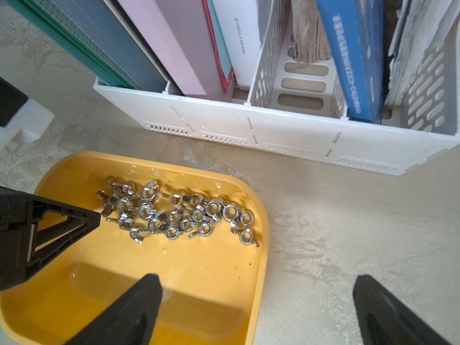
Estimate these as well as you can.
For alignment with the storage box at column 188, row 275, is a rightward move of the end effector required?
a. No b. Yes
a
Quick one: depth of the storage box at column 188, row 275?
a. 23.7 cm b. 48.5 cm
a
